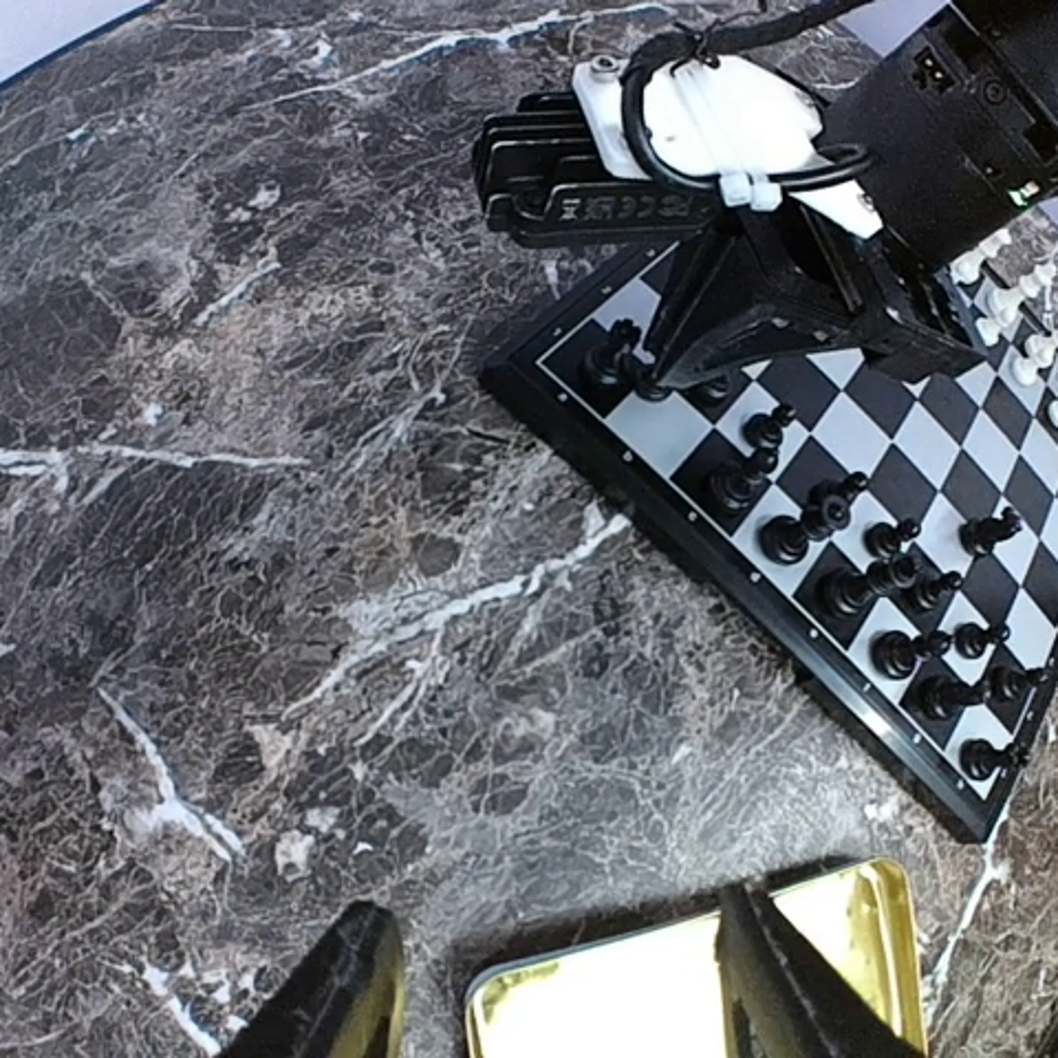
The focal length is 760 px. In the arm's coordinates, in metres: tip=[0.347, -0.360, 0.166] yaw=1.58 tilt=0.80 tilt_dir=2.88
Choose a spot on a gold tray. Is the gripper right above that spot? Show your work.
Gold tray: pixel (638, 992)
Going straight down, the gripper lands at: (436, 851)
Offset right in the image ~ 0.069 m
Offset up in the image ~ -0.054 m
Image right, in the arm's axes = (cos(yaw), sin(yaw)) = (cos(1.58), sin(1.58)) = (-0.009, 1.000)
Image up, in the arm's axes = (-sin(yaw), cos(yaw)) = (-1.000, -0.009)
Move = offset right * image right + offset up * image up = 0.069 * (-0.009, 1.000) + (-0.054) * (-1.000, -0.009) = (0.053, 0.069) m
Target = tip + move = (0.347, -0.360) + (0.053, 0.069) = (0.400, -0.291) m
Length of the move = sqrt(0.053**2 + 0.069**2) = 0.087 m
Lined up (within 0.02 m)? 0.087 >= 0.02, so no
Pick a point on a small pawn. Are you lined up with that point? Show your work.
Small pawn: pixel (981, 761)
Going straight down, the gripper lands at: (436, 851)
Offset right in the image ~ 0.212 m
Offset up in the image ~ 0.018 m
Image right, in the arm's axes = (cos(yaw), sin(yaw)) = (cos(1.58), sin(1.58)) = (-0.009, 1.000)
Image up, in the arm's axes = (-sin(yaw), cos(yaw)) = (-1.000, -0.009)
Move = offset right * image right + offset up * image up = 0.212 * (-0.009, 1.000) + 0.018 * (-1.000, -0.009) = (-0.020, 0.212) m
Target = tip + move = (0.347, -0.360) + (-0.020, 0.212) = (0.327, -0.148) m
Length of the move = sqrt((-0.020)**2 + 0.212**2) = 0.213 m
Lined up (within 0.02 m)? 0.213 >= 0.02, so no
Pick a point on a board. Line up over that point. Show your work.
Board: pixel (951, 450)
Going straight down, the gripper lands at: (436, 851)
Offset right in the image ~ 0.224 m
Offset up in the image ~ 0.158 m
Image right, in the arm's axes = (cos(yaw), sin(yaw)) = (cos(1.58), sin(1.58)) = (-0.009, 1.000)
Image up, in the arm's axes = (-sin(yaw), cos(yaw)) = (-1.000, -0.009)
Move = offset right * image right + offset up * image up = 0.224 * (-0.009, 1.000) + 0.158 * (-1.000, -0.009) = (-0.160, 0.223) m
Target = tip + move = (0.347, -0.360) + (-0.160, 0.223) = (0.187, -0.137) m
Length of the move = sqrt((-0.160)**2 + 0.223**2) = 0.274 m
Lined up before the move (within 0.02 m)? 0.274 >= 0.02, so no
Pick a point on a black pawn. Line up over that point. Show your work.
Black pawn: pixel (981, 534)
Going straight down, the gripper lands at: (436, 851)
Offset right in the image ~ 0.228 m
Offset up in the image ~ 0.116 m
Image right, in the arm's axes = (cos(yaw), sin(yaw)) = (cos(1.58), sin(1.58)) = (-0.009, 1.000)
Image up, in the arm's axes = (-sin(yaw), cos(yaw)) = (-1.000, -0.009)
Move = offset right * image right + offset up * image up = 0.228 * (-0.009, 1.000) + 0.116 * (-1.000, -0.009) = (-0.118, 0.227) m
Target = tip + move = (0.347, -0.360) + (-0.118, 0.227) = (0.229, -0.133) m
Length of the move = sqrt((-0.118)**2 + 0.227**2) = 0.256 m
Lined up before the move (within 0.02 m)? 0.256 >= 0.02, so no
